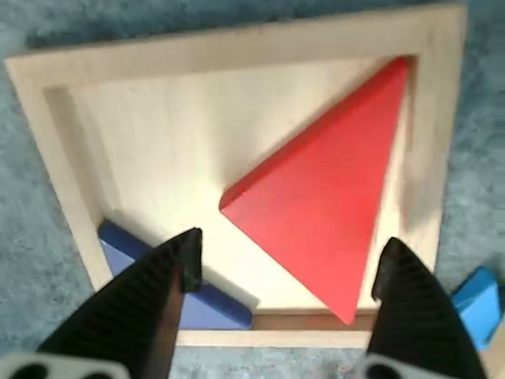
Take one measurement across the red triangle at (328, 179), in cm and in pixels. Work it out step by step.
Actual span ≈ 3.7 cm
Opposite edges: (259, 164), (382, 192)
Span in the image = sqrt((382 - 259)^2 + (192 - 164)^2) = 126 px
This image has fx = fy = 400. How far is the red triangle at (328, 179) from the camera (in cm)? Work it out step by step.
Distance from the camera = focal length * actual span / span in the image = 400 * 3.7 / 126 = 11.7 cm
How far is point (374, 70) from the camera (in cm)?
10.8
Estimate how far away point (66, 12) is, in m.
0.112
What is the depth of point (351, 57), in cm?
10.2
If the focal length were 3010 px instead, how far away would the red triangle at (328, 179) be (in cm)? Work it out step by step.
Distance from the camera = focal length * actual span / span in the image = 3010 * 3.7 / 126 = 88.4 cm
